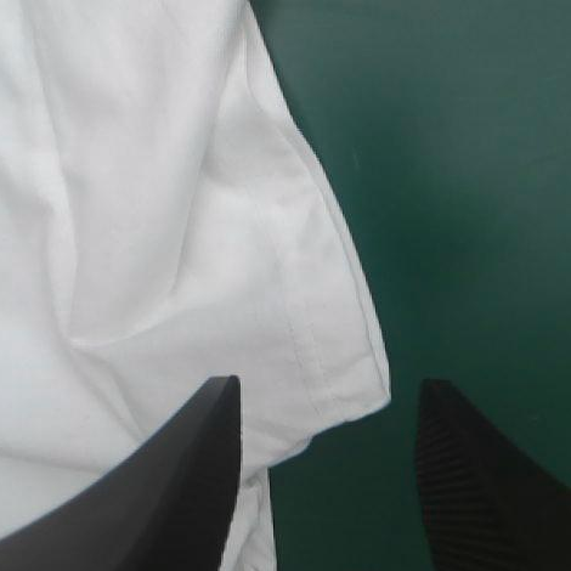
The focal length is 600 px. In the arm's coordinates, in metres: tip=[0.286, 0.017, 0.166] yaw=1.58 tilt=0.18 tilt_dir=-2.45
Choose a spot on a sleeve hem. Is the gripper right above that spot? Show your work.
Sleeve hem: pixel (335, 315)
Where the gripper would land: (349, 325)
Offset right in the picture ≈ -0.005 m
Offset up in the picture ≈ 0.003 m
Picture right, in the arm's axes = (cos(yaw), sin(yaw)) = (cos(1.58), sin(1.58)) = (-0.009, 1.000)
Picture up, in the arm's axes = (-sin(yaw), cos(yaw)) = (-1.000, -0.009)
Move = offset right · picture right + offset up · picture up = -0.005 · (-0.009, 1.000) + 0.003 · (-1.000, -0.009) = (-0.003, -0.005) m
Target = tip + move = (0.286, 0.017) + (-0.003, -0.005) = (0.283, 0.012) m
Distance to move = √((-0.003)² + (-0.005)²) = 0.006 m
Lined up (within 0.02 m)? 0.006 < 0.02, so yes
